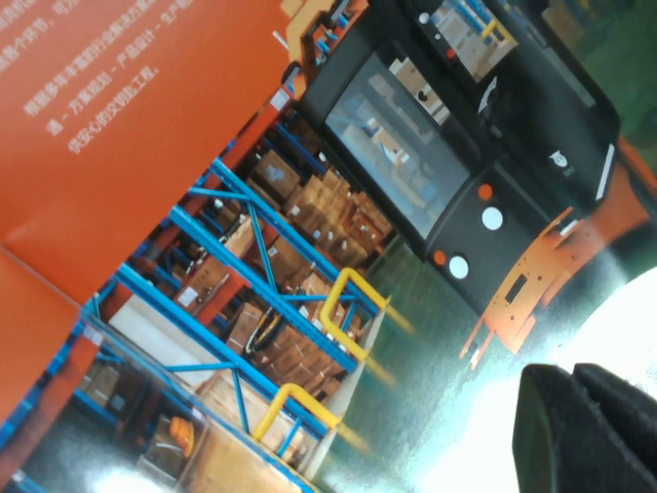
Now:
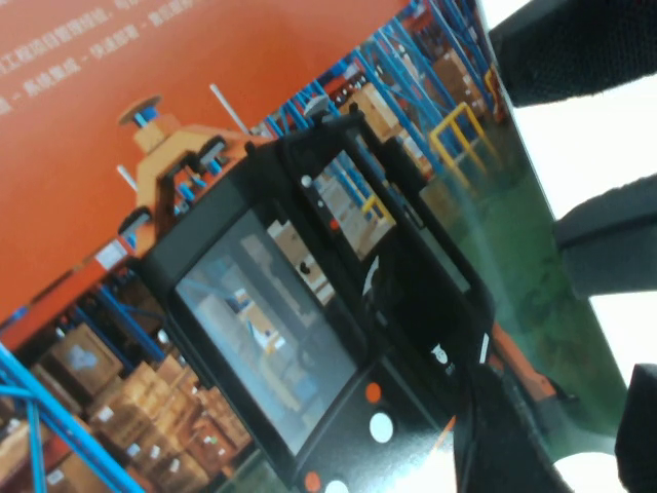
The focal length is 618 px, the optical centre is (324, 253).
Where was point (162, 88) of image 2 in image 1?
out of view
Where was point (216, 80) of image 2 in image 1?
out of view
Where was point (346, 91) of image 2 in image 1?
out of view
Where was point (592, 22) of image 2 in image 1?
out of view
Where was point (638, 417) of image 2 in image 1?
on the gripper
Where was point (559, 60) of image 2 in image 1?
out of view
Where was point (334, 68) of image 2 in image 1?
out of view
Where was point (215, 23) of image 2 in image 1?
out of view
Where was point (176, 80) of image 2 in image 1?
out of view
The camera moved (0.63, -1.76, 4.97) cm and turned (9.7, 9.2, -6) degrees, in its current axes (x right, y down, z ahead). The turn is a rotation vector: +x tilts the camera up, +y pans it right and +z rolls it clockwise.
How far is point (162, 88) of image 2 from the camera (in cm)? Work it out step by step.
In image 1: out of view, so can't triangulate
Estimated depth ≈ 14.8 cm
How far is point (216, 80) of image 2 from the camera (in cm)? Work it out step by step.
In image 1: out of view, so can't triangulate
Estimated depth ≈ 15.7 cm
